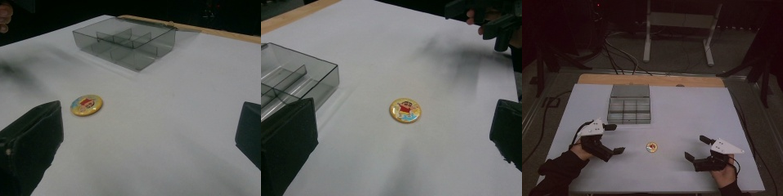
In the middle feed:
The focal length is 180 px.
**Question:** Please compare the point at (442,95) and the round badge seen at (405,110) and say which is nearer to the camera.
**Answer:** the round badge seen at (405,110)

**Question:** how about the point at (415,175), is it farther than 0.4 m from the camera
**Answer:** no

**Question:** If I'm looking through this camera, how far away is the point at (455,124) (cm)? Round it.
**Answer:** 25 cm

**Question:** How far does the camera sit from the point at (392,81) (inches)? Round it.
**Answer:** 12 in

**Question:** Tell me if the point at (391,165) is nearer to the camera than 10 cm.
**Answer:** no

